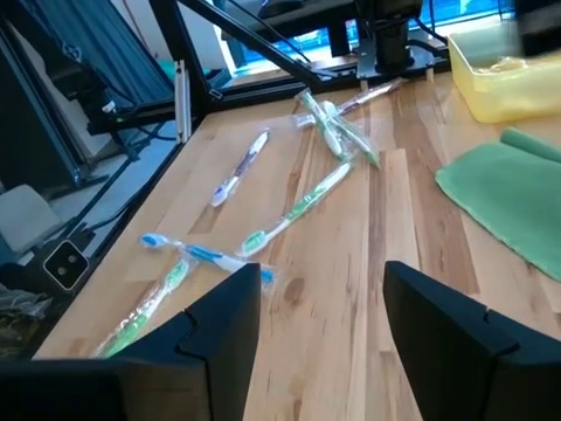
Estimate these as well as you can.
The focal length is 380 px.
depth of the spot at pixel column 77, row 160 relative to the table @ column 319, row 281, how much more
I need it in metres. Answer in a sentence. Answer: The depth of the spot at pixel column 77, row 160 exceeds that of the table @ column 319, row 281 by 2.300 meters.
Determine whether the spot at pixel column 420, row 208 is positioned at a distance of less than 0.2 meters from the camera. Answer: No
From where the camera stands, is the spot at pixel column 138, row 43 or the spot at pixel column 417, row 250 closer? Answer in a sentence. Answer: Of the spot at pixel column 138, row 43 and the spot at pixel column 417, row 250, the camera is closer to the spot at pixel column 417, row 250.
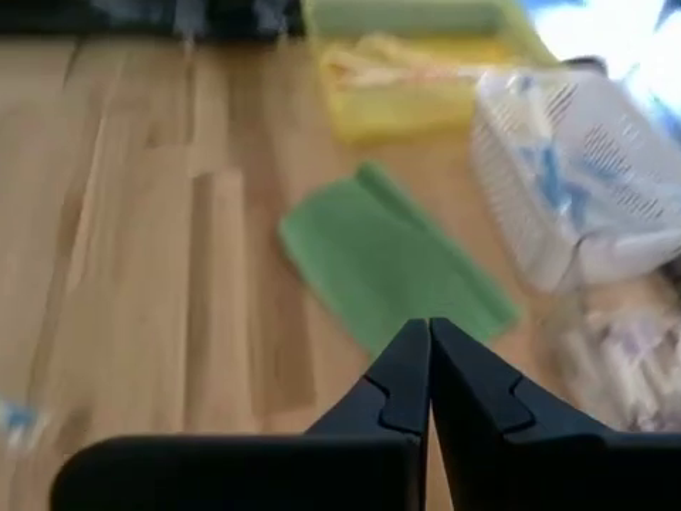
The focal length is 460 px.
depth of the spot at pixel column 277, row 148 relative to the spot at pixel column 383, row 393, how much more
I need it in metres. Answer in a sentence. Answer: The depth of the spot at pixel column 277, row 148 exceeds that of the spot at pixel column 383, row 393 by 0.390 meters.
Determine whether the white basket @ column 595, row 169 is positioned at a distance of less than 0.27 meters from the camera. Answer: No
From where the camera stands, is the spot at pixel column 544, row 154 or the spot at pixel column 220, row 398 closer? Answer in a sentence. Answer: Of the spot at pixel column 544, row 154 and the spot at pixel column 220, row 398, the camera is closer to the spot at pixel column 220, row 398.
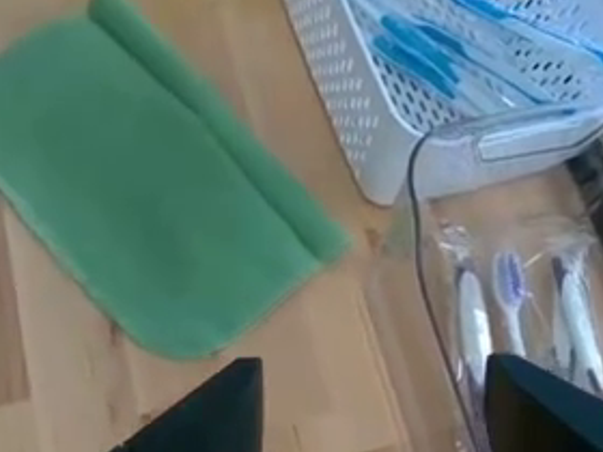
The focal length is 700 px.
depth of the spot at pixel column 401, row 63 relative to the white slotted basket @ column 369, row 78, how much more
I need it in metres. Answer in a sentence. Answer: The depth of the spot at pixel column 401, row 63 exceeds that of the white slotted basket @ column 369, row 78 by 0.103 meters.
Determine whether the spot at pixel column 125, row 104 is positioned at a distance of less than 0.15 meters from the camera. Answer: No
